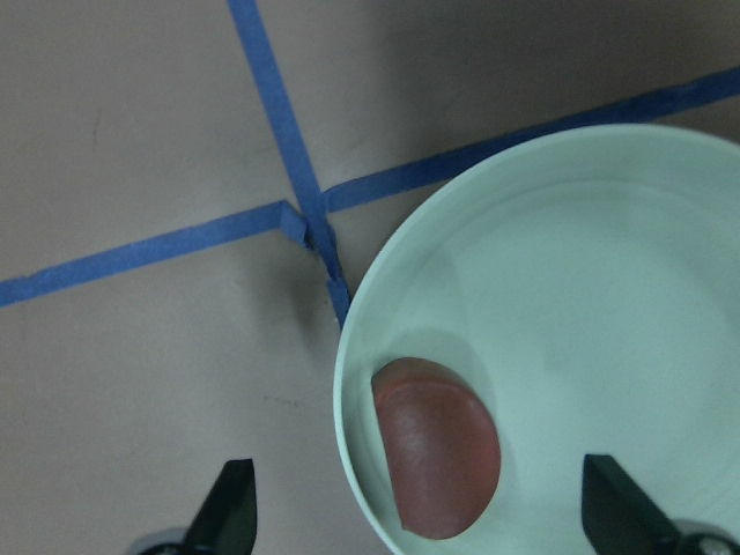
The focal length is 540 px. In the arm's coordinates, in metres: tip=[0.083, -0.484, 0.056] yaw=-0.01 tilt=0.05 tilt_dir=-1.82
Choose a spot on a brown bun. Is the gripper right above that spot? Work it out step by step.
Brown bun: pixel (438, 445)
Where the gripper would land: (411, 440)
Error right in the picture: about 0.009 m
Error up in the picture: about -0.002 m
Picture right, in the arm's axes = (cos(yaw), sin(yaw)) = (cos(-0.01), sin(-0.01)) = (1.000, -0.010)
Picture up, in the arm's axes = (-sin(yaw), cos(yaw)) = (0.010, 1.000)
Move = error right * picture right + error up * picture up = 0.009 * (1.000, -0.010) + (-0.002) * (0.010, 1.000) = (0.009, -0.002) m
Goal = tip + move = (0.083, -0.484) + (0.009, -0.002) = (0.092, -0.486) m
Length of the move = sqrt(0.009^2 + (-0.002)^2) = 0.009 m
Lined up (within 0.02 m)? 0.009 < 0.02, so yes
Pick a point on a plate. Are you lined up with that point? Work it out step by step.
Plate: pixel (601, 265)
Where the gripper would land: (411, 440)
Error right in the picture: about 0.075 m
Error up in the picture: about 0.054 m
Picture right, in the arm's axes = (cos(yaw), sin(yaw)) = (cos(-0.01), sin(-0.01)) = (1.000, -0.010)
Picture up, in the arm's axes = (-sin(yaw), cos(yaw)) = (0.010, 1.000)
Move = error right * picture right + error up * picture up = 0.075 * (1.000, -0.010) + 0.054 * (0.010, 1.000) = (0.076, 0.053) m
Goal = tip + move = (0.083, -0.484) + (0.076, 0.053) = (0.159, -0.431) m
Length of the move = sqrt(0.076^2 + 0.053^2) = 0.093 m
Lined up (within 0.02 m)? 0.093 >= 0.02, so no
